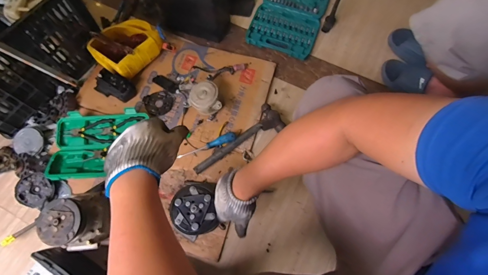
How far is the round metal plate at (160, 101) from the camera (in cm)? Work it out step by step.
Edge pixels: (141, 100), (174, 100)
True span parallel to the image plane ~ 11.3 cm
Span in pixels = 174 - 141 = 33 px
Focal length ~ 270 px
Distance = focal length * true span / span in pixels = 270 * 11.3 / 33 = 92.5 cm
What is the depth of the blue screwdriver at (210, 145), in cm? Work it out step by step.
Edge pixels: (177, 158), (234, 133)
True span parallel to the image plane ~ 20.1 cm
Span in pixels = sqrt((234 - 177)**2 + (158 - 133)**2) = 62 px
Distance = focal length * true span / span in pixels = 270 * 20.1 / 62 = 87.5 cm
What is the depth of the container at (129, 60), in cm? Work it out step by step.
Edge pixels: (102, 67), (154, 26)
True span parallel to the image plane ~ 23.0 cm
Span in pixels = sqrt((154 - 102)**2 + (67 - 26)**2) = 66 px
Distance = focal length * true span / span in pixels = 270 * 23.0 / 66 = 94.1 cm
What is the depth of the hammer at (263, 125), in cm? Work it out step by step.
Edge pixels: (197, 173), (270, 107)
True span parallel to the image plane ~ 31.8 cm
Span in pixels = sqrt((270 - 197)**2 + (173 - 107)**2) = 98 px
Distance = focal length * true span / span in pixels = 270 * 31.8 / 98 = 87.6 cm
